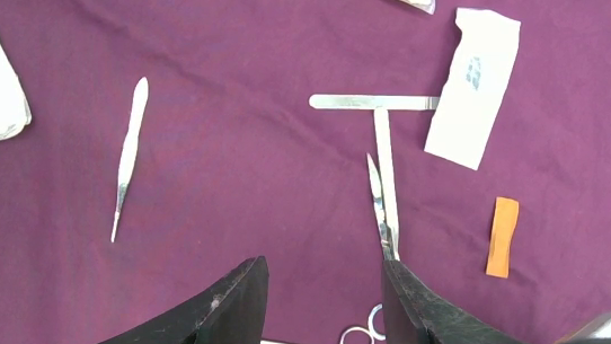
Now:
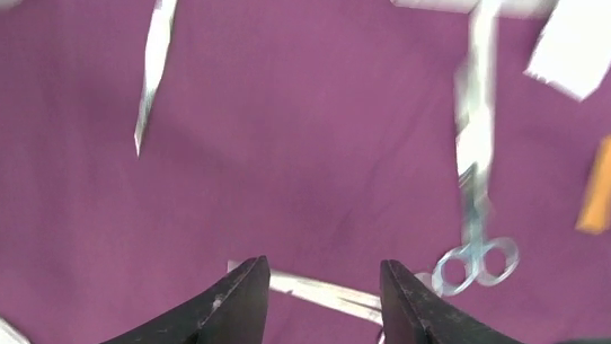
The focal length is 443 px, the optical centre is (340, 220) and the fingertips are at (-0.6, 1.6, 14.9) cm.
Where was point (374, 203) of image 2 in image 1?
[311, 268]
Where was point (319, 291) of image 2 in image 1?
out of view
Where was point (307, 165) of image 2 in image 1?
[252, 241]
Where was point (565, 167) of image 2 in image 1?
[465, 227]
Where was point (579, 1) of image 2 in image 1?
[453, 104]
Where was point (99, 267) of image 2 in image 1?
[83, 339]
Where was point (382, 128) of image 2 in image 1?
[312, 206]
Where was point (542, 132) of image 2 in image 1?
[441, 201]
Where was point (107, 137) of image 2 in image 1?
[89, 233]
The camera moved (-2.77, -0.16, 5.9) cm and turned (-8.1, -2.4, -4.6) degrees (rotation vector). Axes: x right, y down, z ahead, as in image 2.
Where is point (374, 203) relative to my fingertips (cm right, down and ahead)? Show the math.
In image 1: (311, 268)
Lens distortion: small
With the camera's turn undone = (311, 268) rotated by (8.1, 2.4, 4.6) degrees = (328, 203)
Shift in x = 328 - 374 = -46 px
Pixels from centre = 328 - 340 = -12 px
Depth = (focal length * move right - pixels from centre * move ahead) / shift = (443 * (-2.77) - (-12) * 5.9) / (-46) = (-1227.11 - (-70.8)) / (-46) = -1156.31 / (-46) = 25.1 cm
Right of the camera = (x - centre x) * depth / focal length = (374 - 340) * 25.1 / 443 = 1.9 cm
Down from the camera = (y - centre y) * depth / focal length = (203 - 220) * 25.1 / 443 = -1.0 cm
From the fingertips = (right, down, depth) - fingertips = (1.9, -1.0, 25.1) - (-0.6, 1.6, 14.9) = (2.5, -2.6, 10.2) cm
Between the fingers? no
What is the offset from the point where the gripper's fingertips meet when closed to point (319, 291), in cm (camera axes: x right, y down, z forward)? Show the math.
In image 1: out of view, so can't triangulate
Depth by eye ~ 25.5 cm
Right of the camera = (x - centre x) * depth / focal length = (319 - 340) * 25.5 / 443 = -1.2 cm
Down from the camera = (y - centre y) * depth / focal length = (291 - 220) * 25.5 / 443 = 4.1 cm
From the fingertips = (right, down, depth) - fingertips = (-1.2, 4.1, 25.5) - (-0.6, 1.6, 14.9) = (-0.6, 2.5, 10.6) cm
Between the fingers? no
